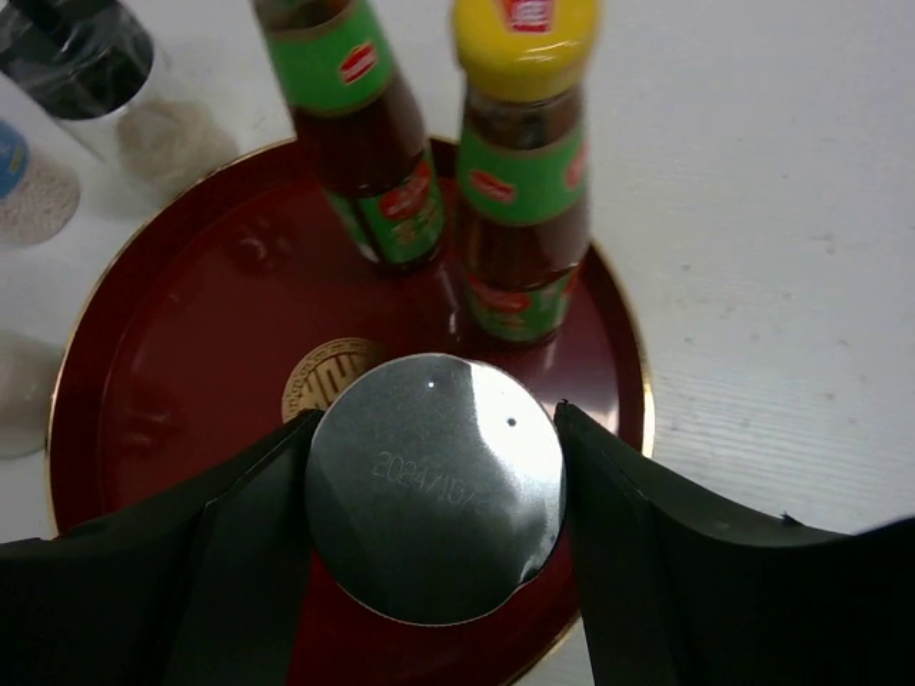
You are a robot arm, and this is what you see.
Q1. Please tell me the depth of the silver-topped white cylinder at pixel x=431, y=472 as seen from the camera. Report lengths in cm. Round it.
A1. about 11 centimetres

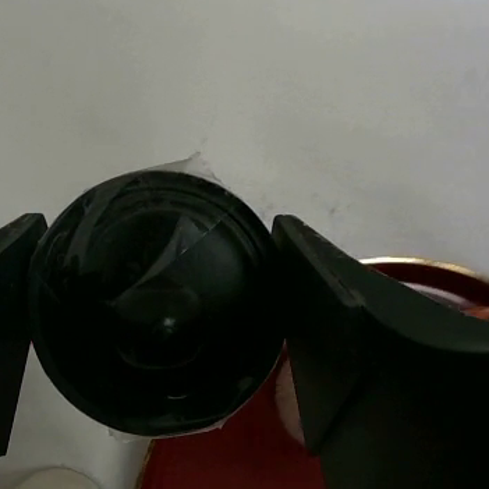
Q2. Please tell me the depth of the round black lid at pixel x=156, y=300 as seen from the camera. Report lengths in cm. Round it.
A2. about 12 centimetres

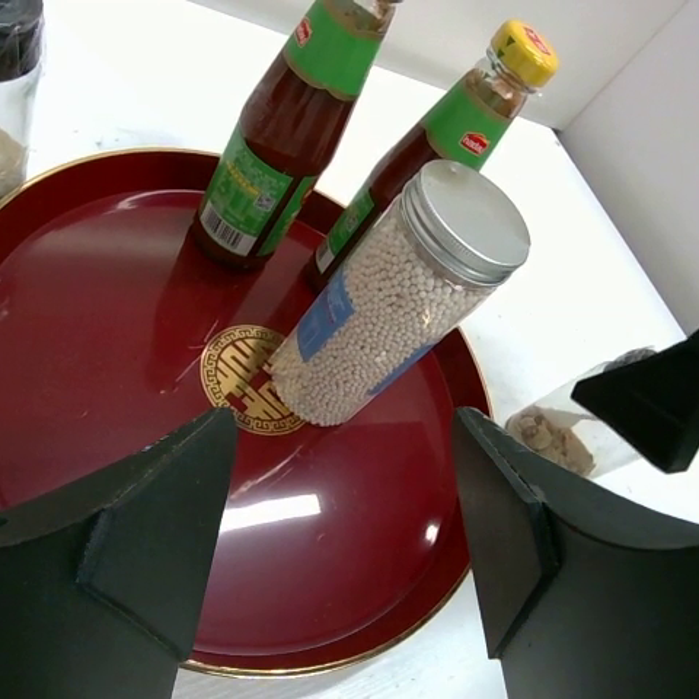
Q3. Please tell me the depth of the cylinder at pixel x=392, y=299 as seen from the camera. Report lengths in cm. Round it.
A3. about 24 centimetres

